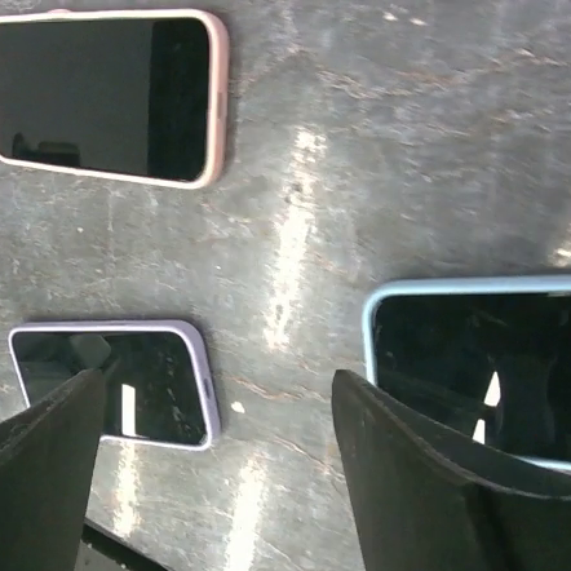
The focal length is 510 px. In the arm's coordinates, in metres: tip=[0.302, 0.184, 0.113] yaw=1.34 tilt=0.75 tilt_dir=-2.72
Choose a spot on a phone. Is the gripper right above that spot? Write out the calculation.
Phone: at (102, 93)
Spot straight below the gripper: (327, 300)
Error right in the image ≈ -0.113 m
Error up in the image ≈ 0.094 m
Image right, in the arm's axes = (cos(yaw), sin(yaw)) = (cos(1.34), sin(1.34)) = (0.229, 0.973)
Image up, in the arm's axes = (-sin(yaw), cos(yaw)) = (-0.973, 0.229)
Move = error right × image right + error up × image up = -0.113 × (0.229, 0.973) + 0.094 × (-0.973, 0.229) = (-0.117, -0.088) m
New position = tip + move = (0.302, 0.184) + (-0.117, -0.088) = (0.185, 0.096) m
Distance to move = √((-0.117)² + (-0.088)²) = 0.146 m
Lined up (within 0.02 m)? 0.146 ≥ 0.02, so no
